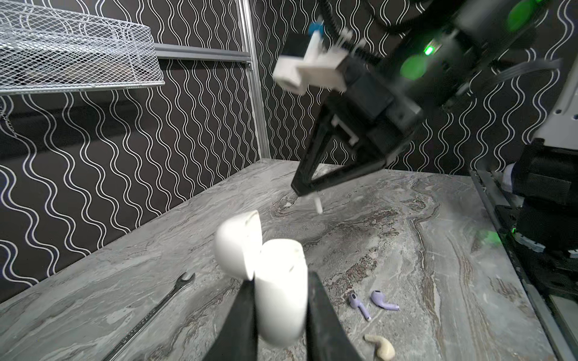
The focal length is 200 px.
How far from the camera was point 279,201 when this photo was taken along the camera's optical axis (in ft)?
1.780

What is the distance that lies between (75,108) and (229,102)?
0.438 metres

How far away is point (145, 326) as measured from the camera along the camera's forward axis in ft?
0.907

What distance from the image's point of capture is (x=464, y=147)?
1.837 ft

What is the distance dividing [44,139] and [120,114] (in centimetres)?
14.2

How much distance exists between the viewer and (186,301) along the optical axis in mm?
304

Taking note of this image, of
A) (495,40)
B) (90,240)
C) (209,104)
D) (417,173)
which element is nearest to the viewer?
(495,40)

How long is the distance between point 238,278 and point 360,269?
11.78 inches

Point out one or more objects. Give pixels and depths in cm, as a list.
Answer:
- white charging case (280, 293): 6.9 cm

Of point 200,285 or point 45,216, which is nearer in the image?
point 200,285

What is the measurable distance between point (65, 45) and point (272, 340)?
49.9cm

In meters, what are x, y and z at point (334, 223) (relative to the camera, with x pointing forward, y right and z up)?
(0.430, 0.107, -0.109)

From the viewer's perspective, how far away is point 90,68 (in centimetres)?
35.0

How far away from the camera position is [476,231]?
14.15 inches

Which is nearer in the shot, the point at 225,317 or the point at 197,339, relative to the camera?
the point at 197,339

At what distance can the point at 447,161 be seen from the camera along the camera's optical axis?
59.3 centimetres

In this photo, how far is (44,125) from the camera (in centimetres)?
39.9

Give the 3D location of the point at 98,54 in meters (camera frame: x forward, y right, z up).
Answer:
(0.359, -0.331, 0.190)
